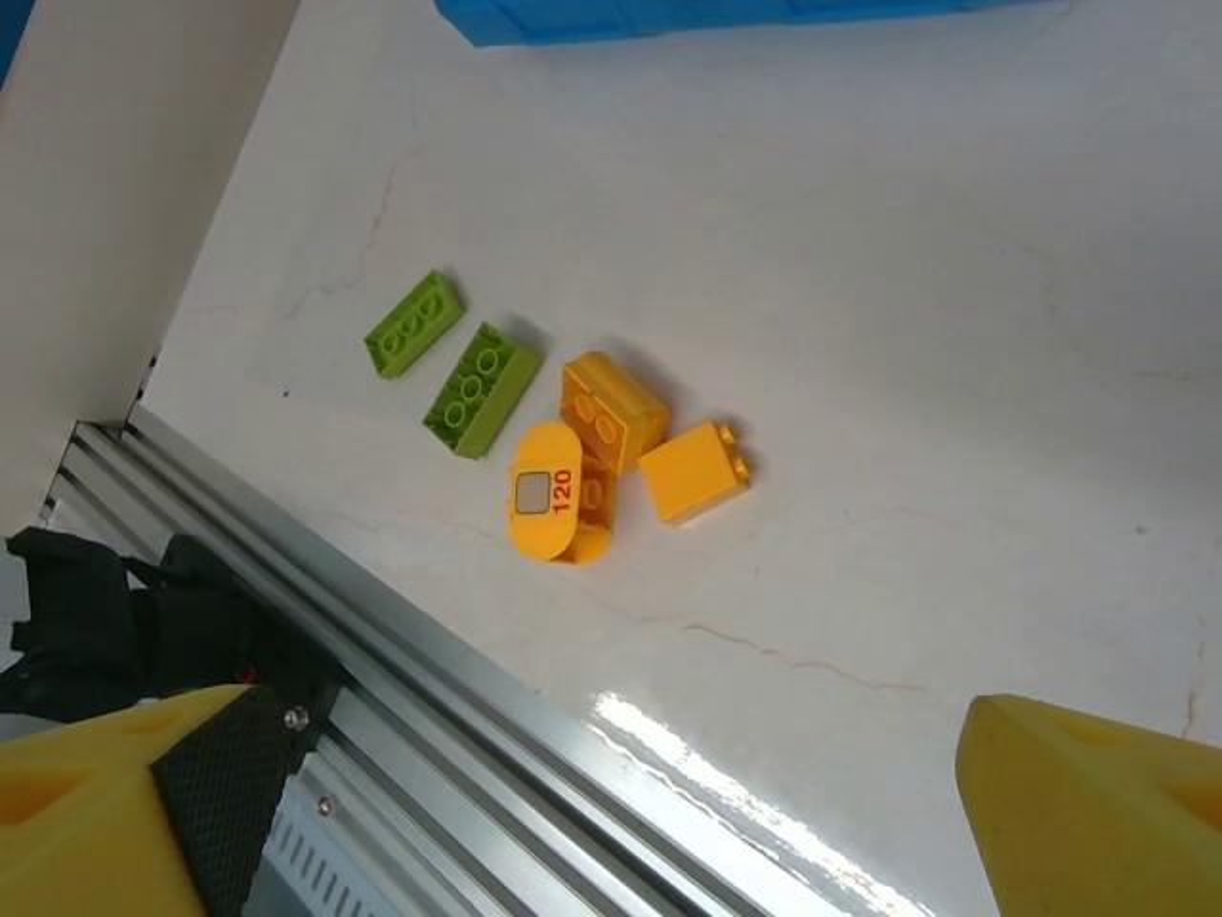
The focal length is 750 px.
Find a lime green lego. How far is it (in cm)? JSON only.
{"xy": [482, 392], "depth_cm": 38.3}
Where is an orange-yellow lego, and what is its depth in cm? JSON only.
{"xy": [694, 472], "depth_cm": 31.6}
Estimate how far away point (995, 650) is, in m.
0.261
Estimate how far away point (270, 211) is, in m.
0.555
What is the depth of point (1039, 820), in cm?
7.7
